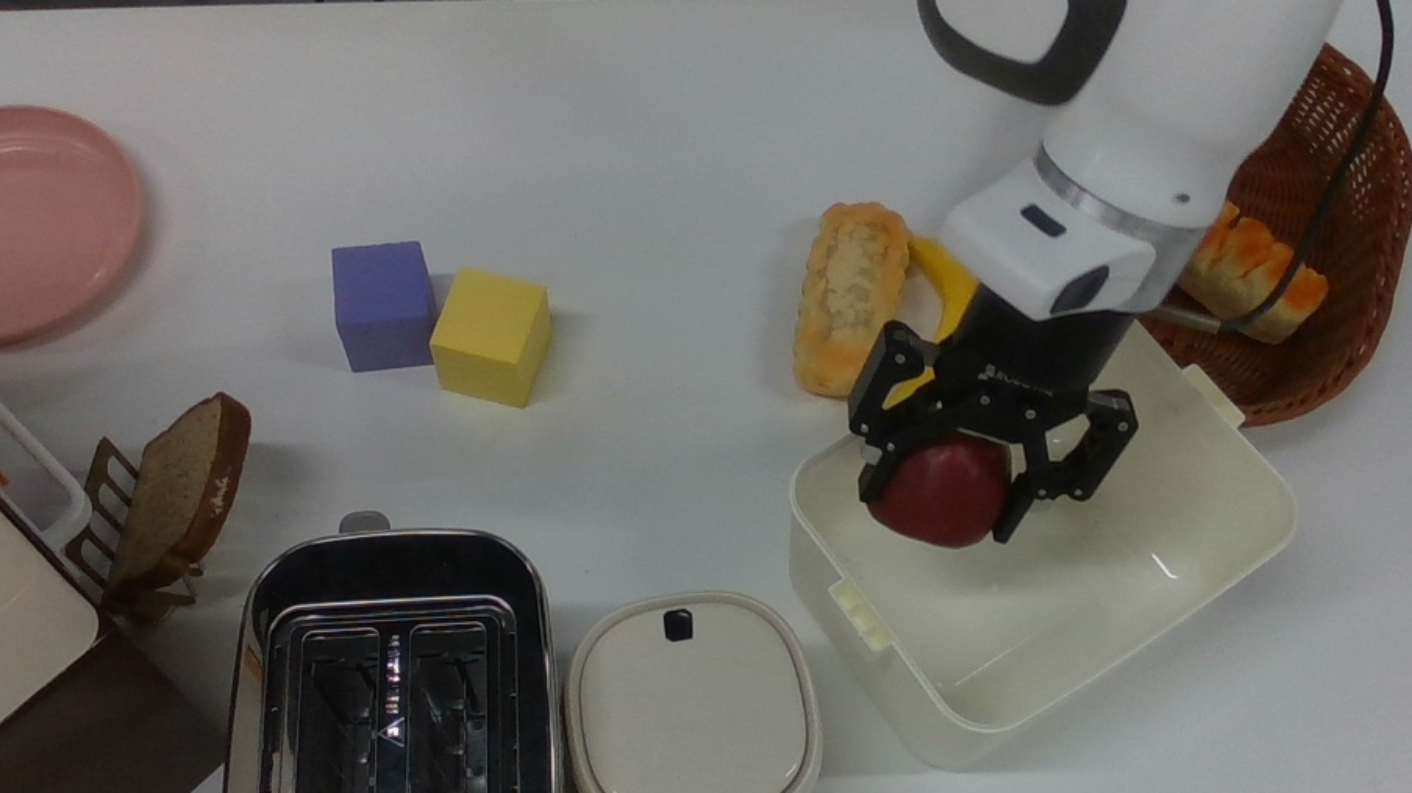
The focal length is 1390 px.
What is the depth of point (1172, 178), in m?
0.602
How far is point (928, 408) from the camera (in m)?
0.742
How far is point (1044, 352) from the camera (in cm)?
67.0
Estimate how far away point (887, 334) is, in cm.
71.8
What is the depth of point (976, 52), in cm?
62.1
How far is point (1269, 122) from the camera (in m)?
0.590
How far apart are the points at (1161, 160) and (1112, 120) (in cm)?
2.7
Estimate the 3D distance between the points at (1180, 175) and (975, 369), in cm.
14.6
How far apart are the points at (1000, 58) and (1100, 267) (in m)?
0.102
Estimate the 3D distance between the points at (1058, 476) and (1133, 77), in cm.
23.8
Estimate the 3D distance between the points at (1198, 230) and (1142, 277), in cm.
3.1
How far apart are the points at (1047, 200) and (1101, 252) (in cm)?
3.6
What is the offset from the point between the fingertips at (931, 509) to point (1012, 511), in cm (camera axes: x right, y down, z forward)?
4.2, 0.1, -1.6
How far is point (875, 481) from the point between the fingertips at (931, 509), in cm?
4.6
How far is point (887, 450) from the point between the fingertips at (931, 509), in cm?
6.1
